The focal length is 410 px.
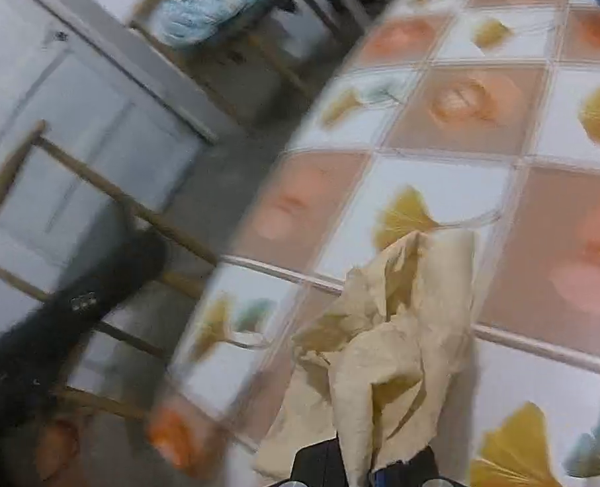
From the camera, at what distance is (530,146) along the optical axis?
0.192 m

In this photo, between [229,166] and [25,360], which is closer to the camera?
[25,360]

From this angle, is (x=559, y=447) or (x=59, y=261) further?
(x=59, y=261)

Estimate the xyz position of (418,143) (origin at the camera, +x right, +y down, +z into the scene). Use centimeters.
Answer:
(7.2, -6.5, 24.3)

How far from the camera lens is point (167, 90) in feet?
5.178

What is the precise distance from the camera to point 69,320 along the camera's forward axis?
0.124 m

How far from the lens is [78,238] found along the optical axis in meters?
1.495

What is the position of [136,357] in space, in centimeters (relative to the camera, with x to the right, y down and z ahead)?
(-58.8, 37.5, 131.8)

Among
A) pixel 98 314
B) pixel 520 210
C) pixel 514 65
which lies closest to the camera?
pixel 98 314

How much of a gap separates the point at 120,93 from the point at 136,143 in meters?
0.233

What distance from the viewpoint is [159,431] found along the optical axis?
0.245 meters

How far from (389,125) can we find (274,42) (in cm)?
155.4

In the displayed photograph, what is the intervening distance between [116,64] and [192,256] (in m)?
0.901

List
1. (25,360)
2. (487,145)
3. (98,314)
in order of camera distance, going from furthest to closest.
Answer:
(487,145) → (98,314) → (25,360)

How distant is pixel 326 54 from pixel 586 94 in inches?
62.84

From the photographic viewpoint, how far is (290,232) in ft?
0.867

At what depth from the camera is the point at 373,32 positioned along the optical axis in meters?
0.373

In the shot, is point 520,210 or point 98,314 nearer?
point 98,314

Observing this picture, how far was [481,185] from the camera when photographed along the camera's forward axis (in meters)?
0.199

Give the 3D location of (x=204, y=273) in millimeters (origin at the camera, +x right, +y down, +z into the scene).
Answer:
(-303, 89, 1267)

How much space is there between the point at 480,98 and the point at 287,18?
1.658 meters

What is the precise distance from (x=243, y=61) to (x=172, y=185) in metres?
0.721

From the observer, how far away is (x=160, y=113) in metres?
1.642
